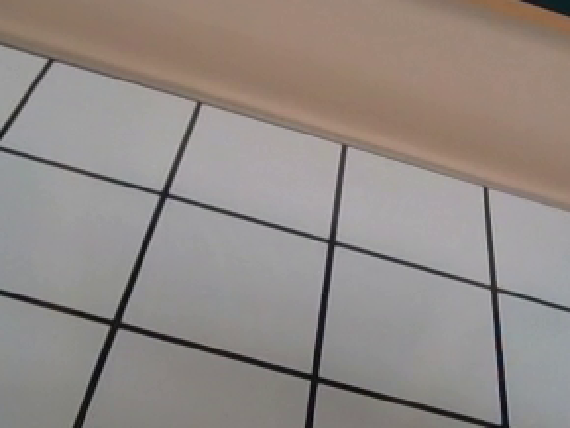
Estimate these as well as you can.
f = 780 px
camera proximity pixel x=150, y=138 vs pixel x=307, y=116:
pixel x=150, y=138
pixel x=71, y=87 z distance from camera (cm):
50
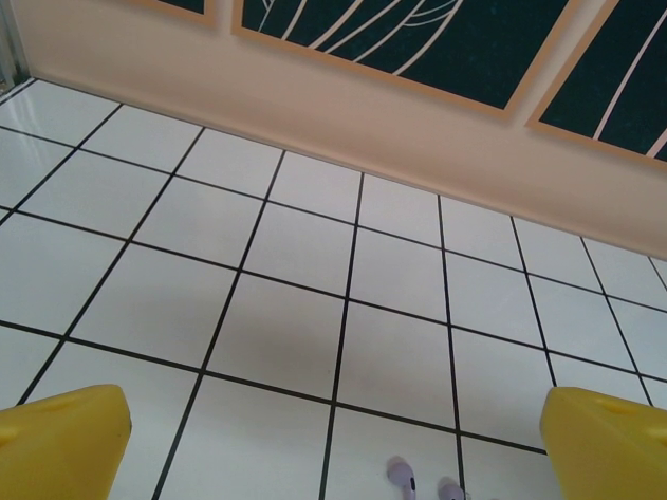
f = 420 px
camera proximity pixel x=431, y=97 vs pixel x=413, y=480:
pixel x=413, y=480
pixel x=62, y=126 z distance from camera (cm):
44
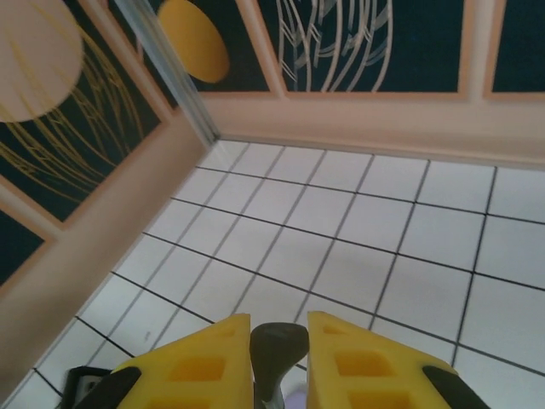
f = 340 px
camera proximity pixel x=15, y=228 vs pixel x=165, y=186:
pixel x=15, y=228
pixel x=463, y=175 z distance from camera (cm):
54
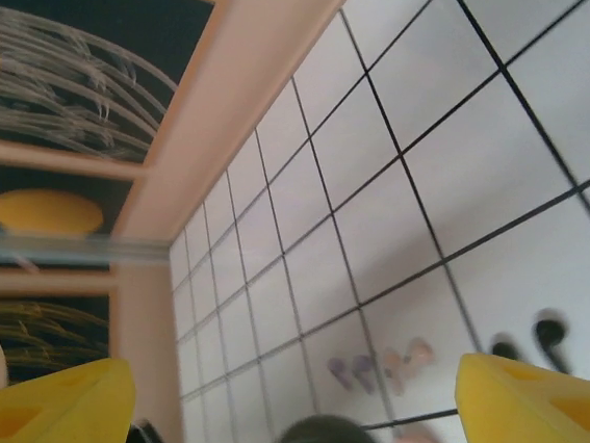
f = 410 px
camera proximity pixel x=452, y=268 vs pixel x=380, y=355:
pixel x=452, y=268
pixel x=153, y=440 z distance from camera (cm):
21
